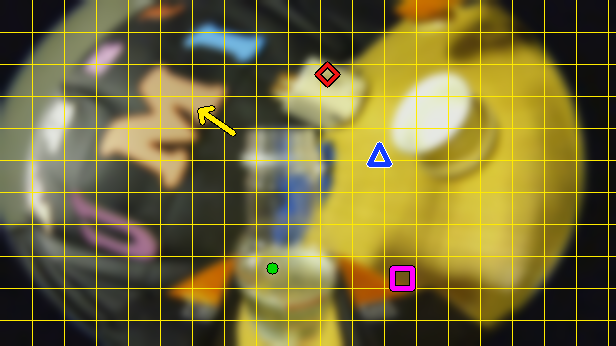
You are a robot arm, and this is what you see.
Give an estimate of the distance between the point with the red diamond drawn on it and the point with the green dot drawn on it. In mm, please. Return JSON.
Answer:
{"estimate_mm": 391}
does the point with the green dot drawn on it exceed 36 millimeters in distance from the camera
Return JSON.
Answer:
{"estimate": true}
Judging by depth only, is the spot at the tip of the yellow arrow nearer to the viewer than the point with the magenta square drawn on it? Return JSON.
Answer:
{"estimate": false}
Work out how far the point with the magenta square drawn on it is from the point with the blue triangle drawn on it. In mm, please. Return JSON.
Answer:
{"estimate_mm": 199}
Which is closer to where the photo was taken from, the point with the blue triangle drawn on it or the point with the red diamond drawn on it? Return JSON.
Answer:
{"estimate": "point with the blue triangle drawn on it"}
